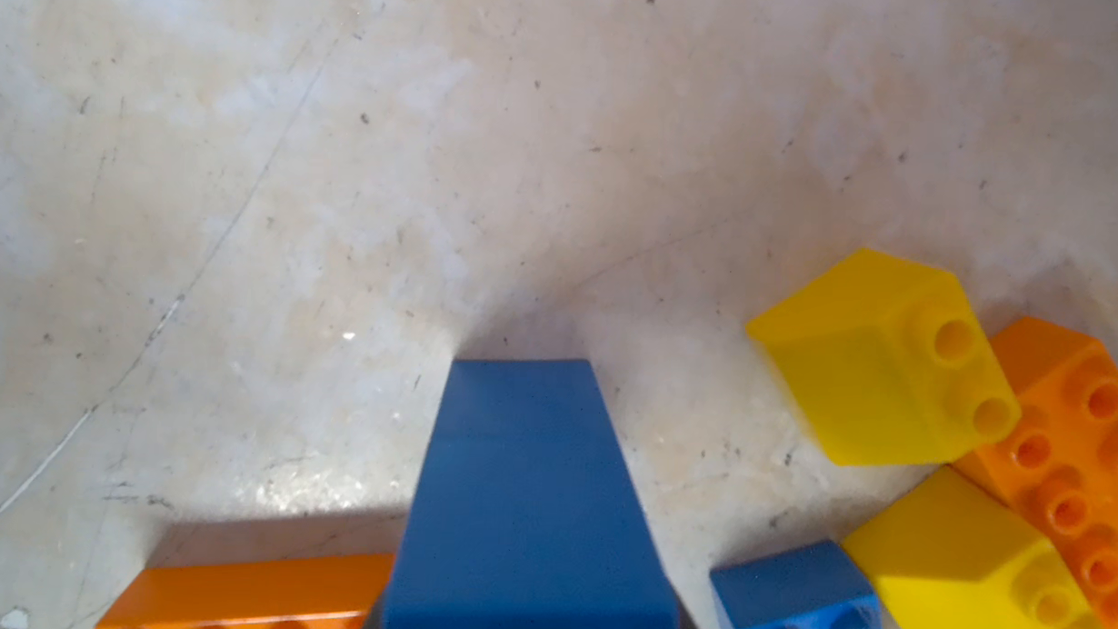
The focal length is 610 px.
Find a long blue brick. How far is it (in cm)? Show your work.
Position in the image: (527, 602)
Edge pixels: (384, 598), (674, 598)
Size in pixels = 674 - 384 = 290 px
Actual size ≈ 3.1 cm
Distance = focal length · actual size / size in pixels = 610 · 3.1 / 290 = 6.5 cm
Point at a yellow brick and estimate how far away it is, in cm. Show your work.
Position in the image: (879, 352)
Edge pixels: (807, 423), (974, 315)
Size in pixels = √((974 - 807)² + (423 - 315)²) = 199 px
Actual size ≈ 3.8 cm
Distance = focal length · actual size / size in pixels = 610 · 3.8 / 199 = 11.6 cm
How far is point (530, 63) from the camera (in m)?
0.130
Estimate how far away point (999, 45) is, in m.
0.132
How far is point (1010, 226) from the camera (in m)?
0.139
